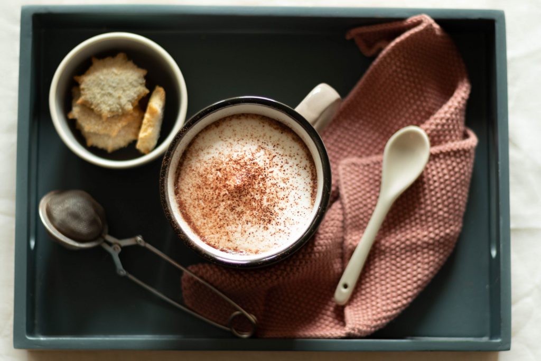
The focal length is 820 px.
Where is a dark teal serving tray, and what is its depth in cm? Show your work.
Location: (210, 77)
Opposite edges: (17, 187), (505, 168)
Size in pixels = √((505 − 17)² + (187 − 168)²) = 488 px
Actual size ≈ 31.7 cm
Distance from the camera = focal length × actual size / size in pixels = 820 × 31.7 / 488 = 53.3 cm
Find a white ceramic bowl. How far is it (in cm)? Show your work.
Location: (154, 77)
Opposite edges: (50, 117), (182, 73)
Size in pixels = √((182 − 50)² + (117 − 73)²) = 139 px
Actual size ≈ 8.6 cm
Distance from the camera = focal length × actual size / size in pixels = 820 × 8.6 / 139 = 50.7 cm
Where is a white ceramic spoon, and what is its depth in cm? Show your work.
Location: (392, 185)
Opposite edges: (339, 304), (419, 127)
Size in pixels = √((419 − 339)² + (304 − 127)²) = 194 px
Actual size ≈ 12.2 cm
Distance from the camera = focal length × actual size / size in pixels = 820 × 12.2 / 194 = 51.6 cm
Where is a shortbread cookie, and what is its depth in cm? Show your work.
Location: (112, 85)
Opposite edges: (81, 94), (145, 74)
Size in pixels = √((145 − 81)² + (94 − 74)²) = 67 px
Actual size ≈ 4.2 cm
Distance from the camera = focal length × actual size / size in pixels = 820 × 4.2 / 67 = 51.4 cm
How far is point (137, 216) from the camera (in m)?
0.533
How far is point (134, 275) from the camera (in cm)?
53.1
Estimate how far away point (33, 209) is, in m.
0.535
